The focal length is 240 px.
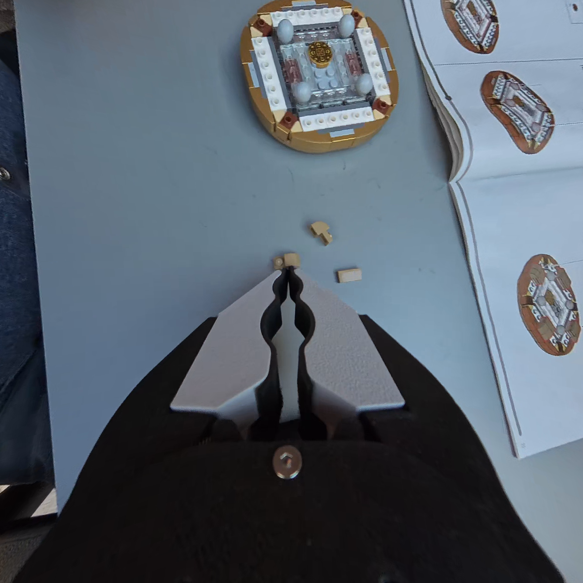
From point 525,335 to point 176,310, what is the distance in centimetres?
24.0

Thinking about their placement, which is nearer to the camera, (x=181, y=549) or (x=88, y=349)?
(x=181, y=549)

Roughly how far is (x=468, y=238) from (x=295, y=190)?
0.420 ft

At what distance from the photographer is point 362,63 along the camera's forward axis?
160 millimetres

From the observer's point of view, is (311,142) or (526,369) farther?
(526,369)

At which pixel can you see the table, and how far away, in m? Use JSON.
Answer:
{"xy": [126, 189], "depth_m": 0.149}

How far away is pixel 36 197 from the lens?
5.56 inches

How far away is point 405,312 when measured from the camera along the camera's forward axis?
0.546 feet

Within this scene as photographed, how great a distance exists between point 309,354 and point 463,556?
0.167ft

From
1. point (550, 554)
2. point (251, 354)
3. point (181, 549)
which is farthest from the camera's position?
point (550, 554)

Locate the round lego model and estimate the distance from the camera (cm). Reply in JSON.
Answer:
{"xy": [318, 72], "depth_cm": 15.4}

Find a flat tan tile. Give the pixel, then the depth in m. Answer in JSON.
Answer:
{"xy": [349, 275], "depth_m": 0.160}

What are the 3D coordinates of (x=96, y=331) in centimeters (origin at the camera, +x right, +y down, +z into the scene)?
(-11.2, 2.3, 14.0)

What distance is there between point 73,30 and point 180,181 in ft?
0.377

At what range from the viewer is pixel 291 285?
0.126 m

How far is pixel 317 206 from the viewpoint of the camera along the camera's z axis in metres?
0.165

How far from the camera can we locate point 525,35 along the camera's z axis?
7.94 inches

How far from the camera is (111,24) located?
0.157 m

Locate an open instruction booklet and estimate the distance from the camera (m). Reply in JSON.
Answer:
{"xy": [511, 220], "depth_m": 0.182}

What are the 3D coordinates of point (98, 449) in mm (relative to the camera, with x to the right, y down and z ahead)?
(-44, 36, 56)

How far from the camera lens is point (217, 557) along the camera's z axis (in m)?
0.039
